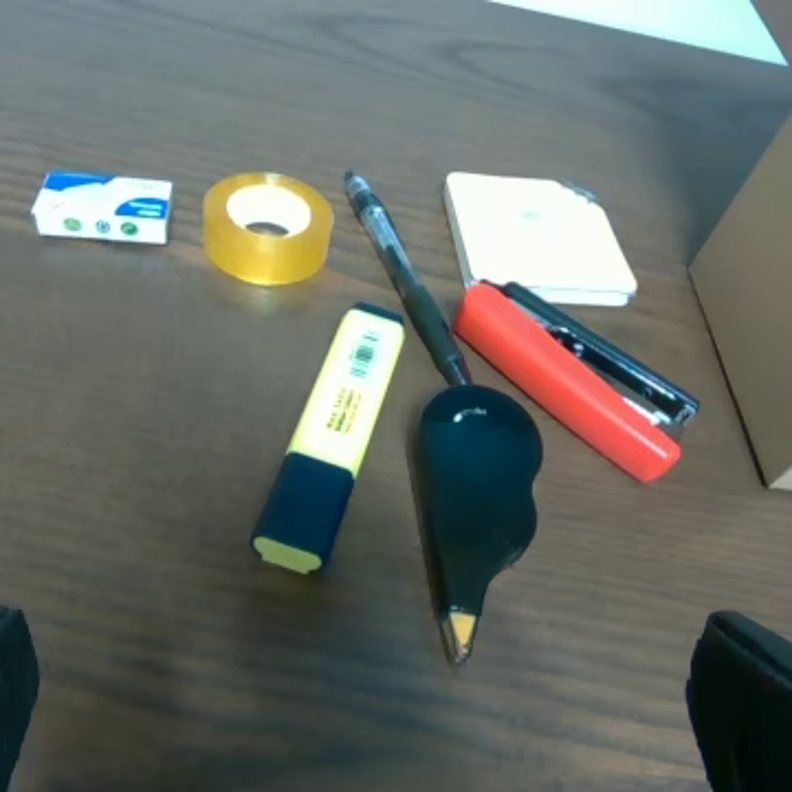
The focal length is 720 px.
so is the yellow highlighter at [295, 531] left of the tool tip or what
(Y/N)
Y.

what in-plane offset gets the end effector aligned with the yellow tape roll in the wrist cam view
3.9 cm left / 0.8 cm up.

The white eraser at [91, 205] and the black pen at [427, 320], which one is more close to the robot fingers?
The black pen.

With 20 cm more along my pointing direction, would I still be short of the yellow highlighter? (Y/N)
N.

Measured only along the gripper's pointing direction, how far away from the fingertips is the yellow tape roll?
24.4 cm.

